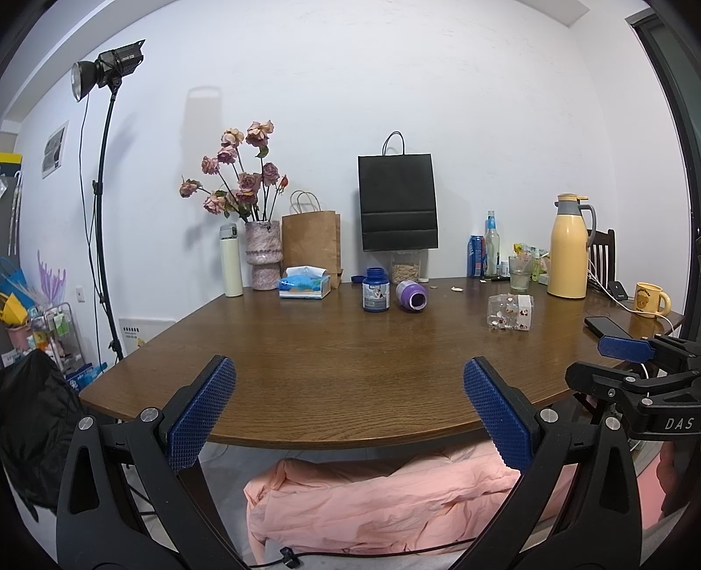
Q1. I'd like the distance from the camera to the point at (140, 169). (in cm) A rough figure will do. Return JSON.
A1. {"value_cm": 88}

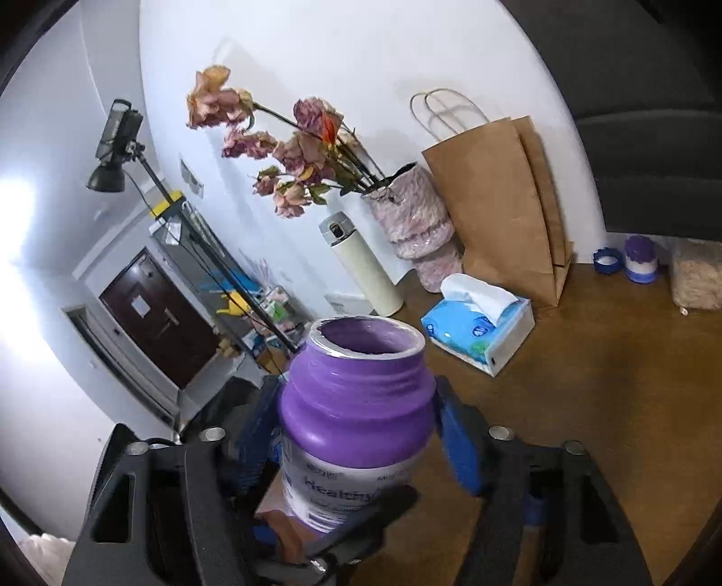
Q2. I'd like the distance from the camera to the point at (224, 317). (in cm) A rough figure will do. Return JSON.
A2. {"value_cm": 240}

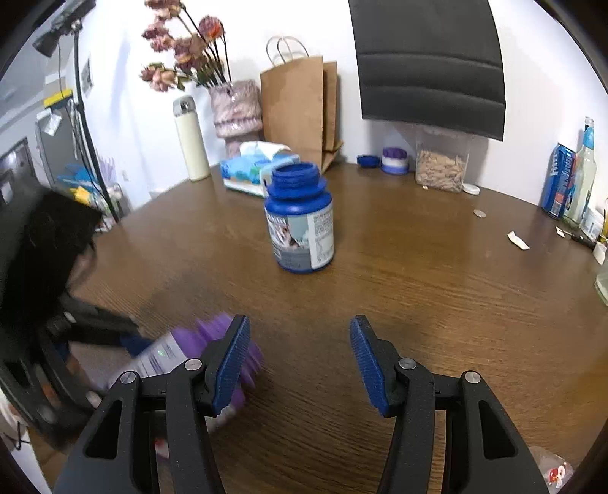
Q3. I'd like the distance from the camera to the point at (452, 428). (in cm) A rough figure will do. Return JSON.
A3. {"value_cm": 5}

